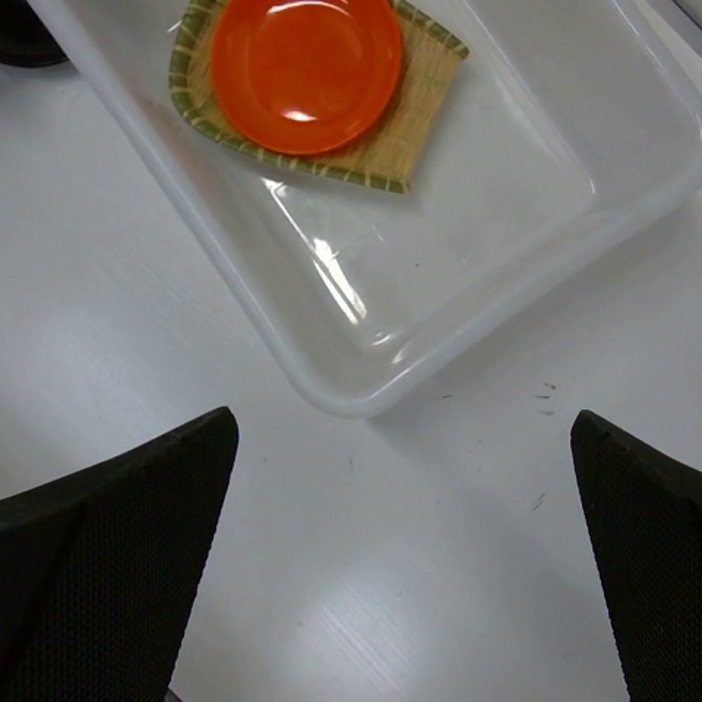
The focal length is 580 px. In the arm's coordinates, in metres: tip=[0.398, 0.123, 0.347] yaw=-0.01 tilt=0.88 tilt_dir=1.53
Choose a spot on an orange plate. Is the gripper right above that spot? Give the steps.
Orange plate: pixel (303, 69)
Spot straight below the gripper: (408, 381)
Offset right in the image ≈ -0.083 m
Offset up in the image ≈ 0.238 m
Image right, in the arm's axes = (cos(yaw), sin(yaw)) = (cos(-0.01), sin(-0.01)) = (1.000, -0.010)
Image up, in the arm's axes = (-sin(yaw), cos(yaw)) = (0.010, 1.000)
Move = offset right · image right + offset up · image up = -0.083 · (1.000, -0.010) + 0.238 · (0.010, 1.000) = (-0.081, 0.239) m
New position = tip + move = (0.398, 0.123) + (-0.081, 0.239) = (0.317, 0.362) m
Distance to move = √((-0.081)² + 0.239²) = 0.252 m
Lined up (within 0.02 m)? 0.252 ≥ 0.02, so no
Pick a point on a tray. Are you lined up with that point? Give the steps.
Tray: pixel (574, 132)
Spot straight below the gripper: (408, 381)
Offset right in the image ≈ 0.133 m
Offset up in the image ≈ 0.196 m
Image right, in the arm's axes = (cos(yaw), sin(yaw)) = (cos(-0.01), sin(-0.01)) = (1.000, -0.010)
Image up, in the arm's axes = (-sin(yaw), cos(yaw)) = (0.010, 1.000)
Move = offset right · image right + offset up · image up = 0.133 · (1.000, -0.010) + 0.196 · (0.010, 1.000) = (0.135, 0.195) m
New position = tip + move = (0.398, 0.123) + (0.135, 0.195) = (0.533, 0.318) m
Distance to move = √(0.135² + 0.195²) = 0.237 m
Lined up (within 0.02 m)? 0.237 ≥ 0.02, so no
